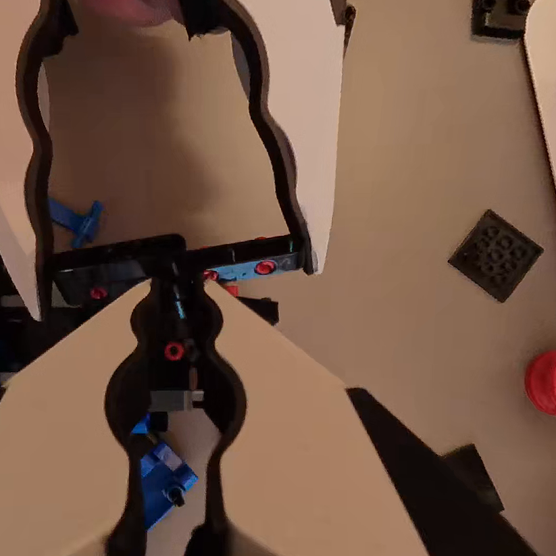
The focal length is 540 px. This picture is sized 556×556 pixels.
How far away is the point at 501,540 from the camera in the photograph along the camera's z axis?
0.240 feet

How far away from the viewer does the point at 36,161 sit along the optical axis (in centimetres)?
13.1

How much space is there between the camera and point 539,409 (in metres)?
0.27

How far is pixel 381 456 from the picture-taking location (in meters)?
0.08

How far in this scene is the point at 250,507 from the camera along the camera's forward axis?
2.79 inches

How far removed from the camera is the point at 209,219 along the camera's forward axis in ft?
0.85

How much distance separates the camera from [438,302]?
274 millimetres

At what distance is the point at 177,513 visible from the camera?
0.23 meters

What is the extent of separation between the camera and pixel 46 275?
142mm
